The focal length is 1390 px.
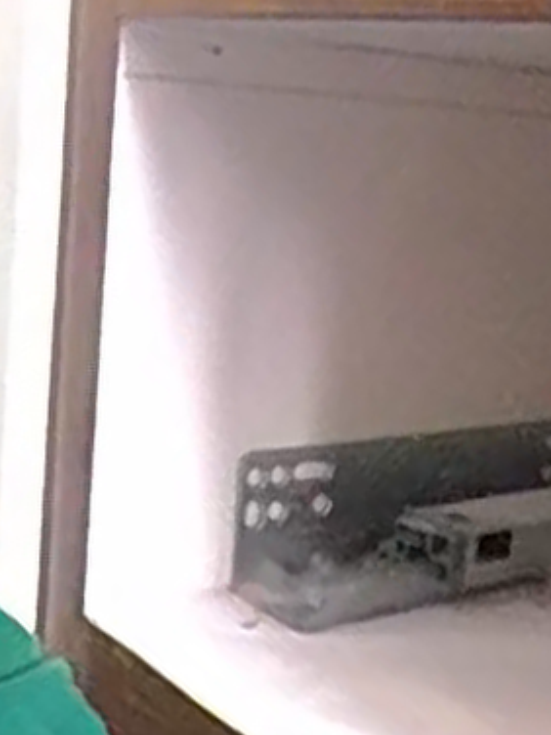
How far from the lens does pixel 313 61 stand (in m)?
0.44

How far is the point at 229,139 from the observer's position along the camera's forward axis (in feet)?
1.44

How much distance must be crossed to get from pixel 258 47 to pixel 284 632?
0.18 metres

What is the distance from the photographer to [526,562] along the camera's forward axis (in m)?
0.46

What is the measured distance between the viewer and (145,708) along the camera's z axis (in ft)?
1.30

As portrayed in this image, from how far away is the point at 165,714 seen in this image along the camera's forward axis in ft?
1.28

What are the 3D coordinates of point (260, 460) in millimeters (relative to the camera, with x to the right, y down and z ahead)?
(-4, 30, 458)

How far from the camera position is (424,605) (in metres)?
0.45

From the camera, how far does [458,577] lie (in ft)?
1.46

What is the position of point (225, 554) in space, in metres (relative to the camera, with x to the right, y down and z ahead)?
(-0.015, 0.059, 0.455)

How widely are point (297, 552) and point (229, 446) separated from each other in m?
0.05

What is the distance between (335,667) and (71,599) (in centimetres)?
8.2

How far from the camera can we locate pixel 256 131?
0.45m

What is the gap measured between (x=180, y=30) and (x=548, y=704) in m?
0.22

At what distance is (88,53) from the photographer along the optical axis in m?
0.41

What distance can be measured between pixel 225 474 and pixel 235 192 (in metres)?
0.09

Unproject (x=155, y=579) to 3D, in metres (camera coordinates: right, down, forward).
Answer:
(-0.036, 0.064, 0.435)

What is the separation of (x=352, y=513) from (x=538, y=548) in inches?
2.52
